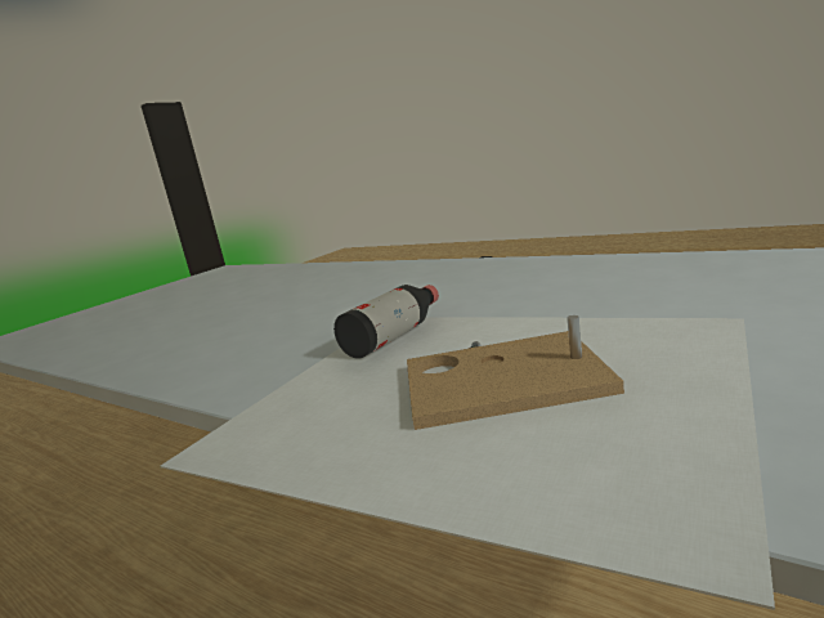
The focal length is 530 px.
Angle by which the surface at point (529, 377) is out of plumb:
90°
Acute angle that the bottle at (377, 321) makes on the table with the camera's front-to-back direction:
39°
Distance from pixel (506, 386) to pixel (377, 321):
23 centimeters
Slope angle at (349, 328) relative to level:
90°
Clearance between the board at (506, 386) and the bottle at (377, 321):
7 centimeters
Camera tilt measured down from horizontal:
16°
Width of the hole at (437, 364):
5 centimeters
